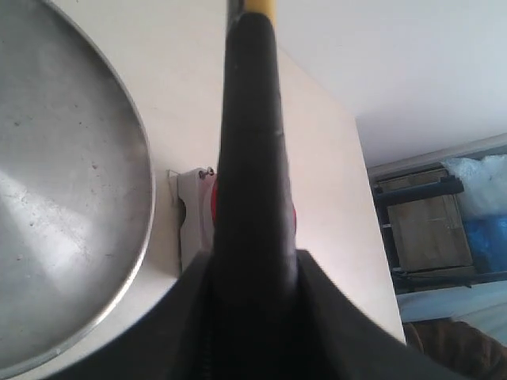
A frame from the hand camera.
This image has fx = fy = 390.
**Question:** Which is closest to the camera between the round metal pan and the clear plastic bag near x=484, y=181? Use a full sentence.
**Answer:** In this photo, of the round metal pan and the clear plastic bag near x=484, y=181, the one closer to the camera is the round metal pan.

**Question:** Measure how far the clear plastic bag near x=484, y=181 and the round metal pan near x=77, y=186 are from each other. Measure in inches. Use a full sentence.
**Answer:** As the crow flies, the clear plastic bag near x=484, y=181 to the round metal pan near x=77, y=186 is 156in.

